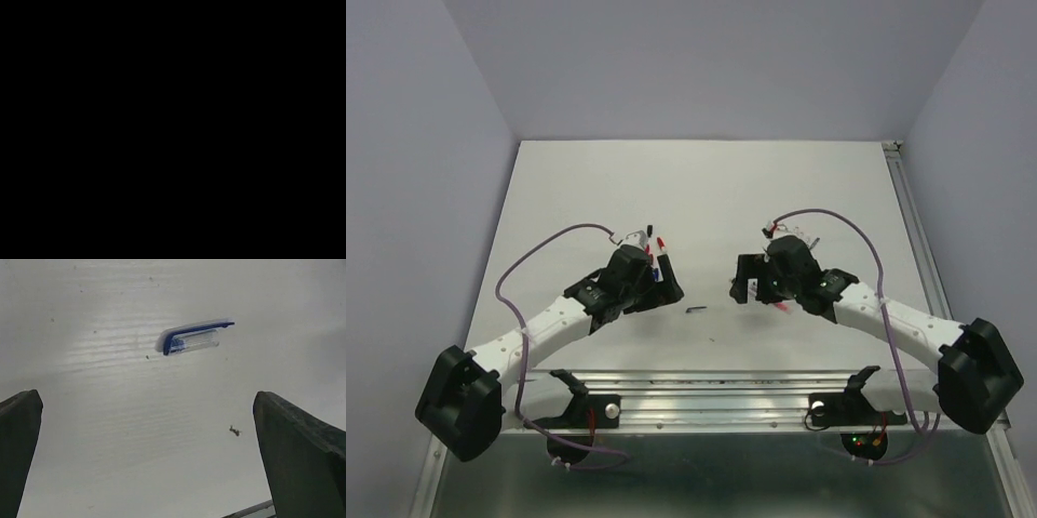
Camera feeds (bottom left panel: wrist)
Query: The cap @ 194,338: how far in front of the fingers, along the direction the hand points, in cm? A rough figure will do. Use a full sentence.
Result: The cap @ 194,338 lies ahead of the gripper tips, along the gripper axis, by 8 cm.
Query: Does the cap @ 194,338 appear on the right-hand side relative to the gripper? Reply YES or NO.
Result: YES
